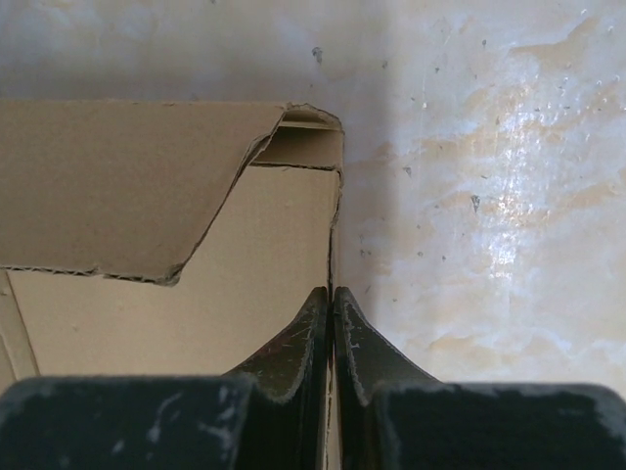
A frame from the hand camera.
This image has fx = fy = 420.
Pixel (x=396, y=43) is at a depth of 15.3 centimetres.
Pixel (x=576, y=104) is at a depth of 14.7 centimetres.
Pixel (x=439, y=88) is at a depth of 15.5 centimetres.
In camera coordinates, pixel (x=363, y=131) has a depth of 16.8 centimetres.
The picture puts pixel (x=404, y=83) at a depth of 15.8 centimetres.
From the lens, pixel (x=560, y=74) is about 14.4 centimetres away.
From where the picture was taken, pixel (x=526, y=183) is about 16.1 centimetres away.
